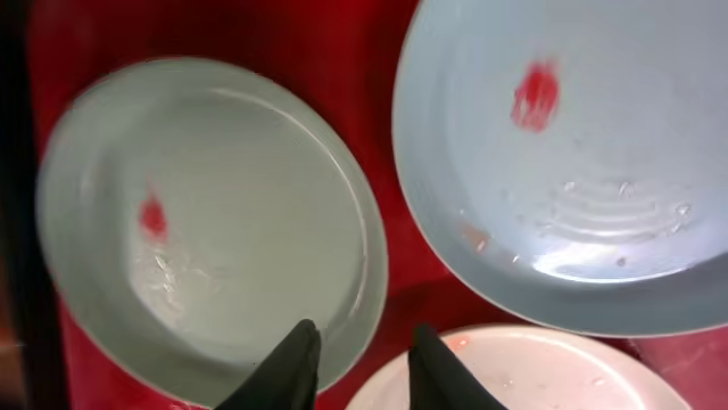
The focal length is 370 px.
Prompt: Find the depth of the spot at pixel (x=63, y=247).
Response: around 20.4 cm

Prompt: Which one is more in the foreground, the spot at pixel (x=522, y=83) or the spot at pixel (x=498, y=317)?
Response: the spot at pixel (x=522, y=83)

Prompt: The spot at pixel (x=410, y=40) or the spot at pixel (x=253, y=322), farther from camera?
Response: the spot at pixel (x=253, y=322)

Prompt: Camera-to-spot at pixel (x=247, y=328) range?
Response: around 21.6 cm

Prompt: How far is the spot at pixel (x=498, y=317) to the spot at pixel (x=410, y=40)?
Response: around 14.1 cm

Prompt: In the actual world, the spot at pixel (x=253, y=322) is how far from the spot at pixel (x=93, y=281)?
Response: around 9.8 cm

